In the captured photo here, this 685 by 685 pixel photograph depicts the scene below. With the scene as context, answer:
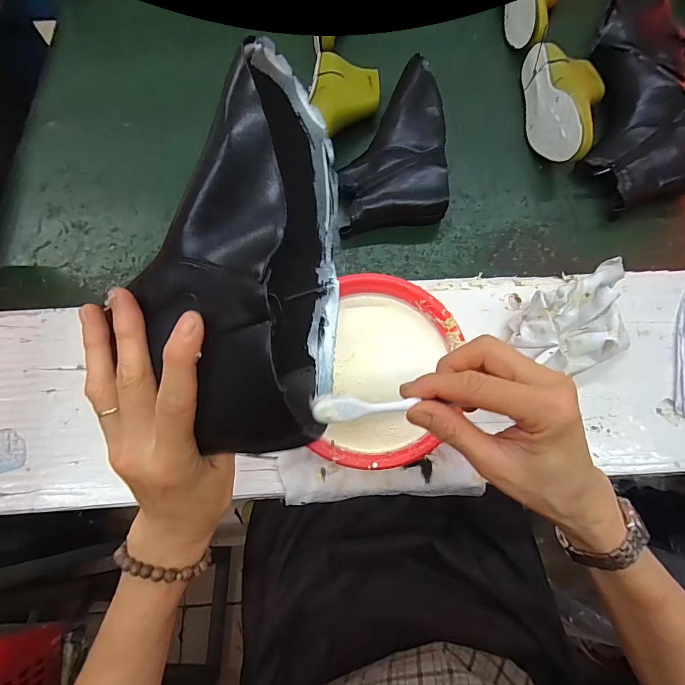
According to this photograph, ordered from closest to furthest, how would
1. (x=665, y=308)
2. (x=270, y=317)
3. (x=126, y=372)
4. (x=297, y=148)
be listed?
(x=270, y=317) < (x=126, y=372) < (x=297, y=148) < (x=665, y=308)

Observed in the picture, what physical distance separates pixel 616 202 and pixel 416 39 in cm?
43.7

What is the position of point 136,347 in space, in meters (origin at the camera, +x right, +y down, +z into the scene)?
(-0.120, 0.003, 0.219)

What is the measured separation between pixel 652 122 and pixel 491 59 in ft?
0.92

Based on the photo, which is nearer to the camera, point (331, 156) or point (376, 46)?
point (331, 156)

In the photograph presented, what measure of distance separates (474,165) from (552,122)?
4.64 inches

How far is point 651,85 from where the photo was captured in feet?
1.87

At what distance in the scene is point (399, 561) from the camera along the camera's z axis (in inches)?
16.93

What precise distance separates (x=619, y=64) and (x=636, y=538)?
27.80 inches

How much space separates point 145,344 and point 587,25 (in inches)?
36.95

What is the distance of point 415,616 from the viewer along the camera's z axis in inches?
14.32

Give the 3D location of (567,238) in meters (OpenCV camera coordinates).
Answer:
(0.321, -0.149, 0.538)

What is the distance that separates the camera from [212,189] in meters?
0.20

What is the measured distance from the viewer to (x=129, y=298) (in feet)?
0.72

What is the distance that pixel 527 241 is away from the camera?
0.54 meters

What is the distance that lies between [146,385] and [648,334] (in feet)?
1.78

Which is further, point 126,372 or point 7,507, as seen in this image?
point 7,507

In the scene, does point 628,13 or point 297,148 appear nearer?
point 297,148

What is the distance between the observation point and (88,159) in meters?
0.60

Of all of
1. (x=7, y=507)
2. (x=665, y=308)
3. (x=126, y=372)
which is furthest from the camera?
(x=665, y=308)

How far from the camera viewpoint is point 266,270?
7.25 inches

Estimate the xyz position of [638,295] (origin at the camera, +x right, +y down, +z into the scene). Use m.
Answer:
(0.370, -0.059, 0.471)

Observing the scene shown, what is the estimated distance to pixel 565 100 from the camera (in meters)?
0.53
